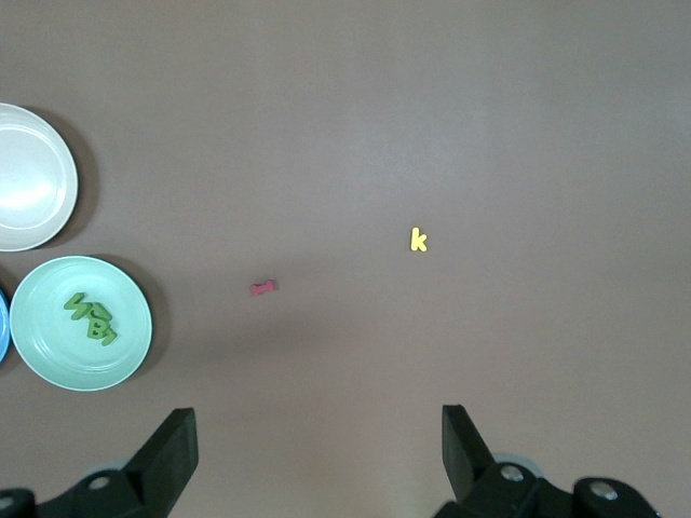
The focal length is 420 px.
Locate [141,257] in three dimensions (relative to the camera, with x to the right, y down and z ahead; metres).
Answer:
(-0.299, -0.005, 0.604)

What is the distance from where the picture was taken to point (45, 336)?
0.61 m

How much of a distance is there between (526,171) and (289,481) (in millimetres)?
597

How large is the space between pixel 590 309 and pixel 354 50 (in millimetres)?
515

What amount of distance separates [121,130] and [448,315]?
0.54 meters

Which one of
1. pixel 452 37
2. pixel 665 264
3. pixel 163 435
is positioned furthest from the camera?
pixel 665 264

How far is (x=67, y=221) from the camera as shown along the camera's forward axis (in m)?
0.59

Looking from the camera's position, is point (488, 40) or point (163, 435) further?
point (488, 40)

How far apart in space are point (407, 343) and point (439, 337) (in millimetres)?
50

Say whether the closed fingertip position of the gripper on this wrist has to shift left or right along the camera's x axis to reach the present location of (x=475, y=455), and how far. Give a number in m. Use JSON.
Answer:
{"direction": "right", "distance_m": 0.046}

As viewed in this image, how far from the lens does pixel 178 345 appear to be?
62.3cm

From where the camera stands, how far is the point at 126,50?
56.6cm

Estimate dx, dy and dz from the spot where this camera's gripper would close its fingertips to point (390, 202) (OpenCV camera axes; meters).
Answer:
(0.072, -0.144, 0.438)

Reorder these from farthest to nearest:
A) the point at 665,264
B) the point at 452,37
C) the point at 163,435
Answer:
1. the point at 665,264
2. the point at 452,37
3. the point at 163,435

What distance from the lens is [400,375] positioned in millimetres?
638

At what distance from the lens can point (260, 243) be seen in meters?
0.60

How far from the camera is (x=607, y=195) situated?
60.8 centimetres

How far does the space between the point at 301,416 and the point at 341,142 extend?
0.41 m

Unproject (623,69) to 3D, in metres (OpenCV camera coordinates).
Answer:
(0.389, -0.270, 0.584)

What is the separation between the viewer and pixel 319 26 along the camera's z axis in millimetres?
567

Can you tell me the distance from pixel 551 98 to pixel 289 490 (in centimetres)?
71.1

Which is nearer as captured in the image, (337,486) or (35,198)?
(35,198)

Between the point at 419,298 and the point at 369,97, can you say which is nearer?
the point at 369,97

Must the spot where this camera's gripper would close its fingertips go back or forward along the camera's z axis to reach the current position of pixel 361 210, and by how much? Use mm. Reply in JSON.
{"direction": "forward", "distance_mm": 439}

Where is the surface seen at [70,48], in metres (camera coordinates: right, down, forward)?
(-0.377, -0.290, 0.563)

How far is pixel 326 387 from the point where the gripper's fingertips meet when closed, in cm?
49.3

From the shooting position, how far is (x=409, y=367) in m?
0.64
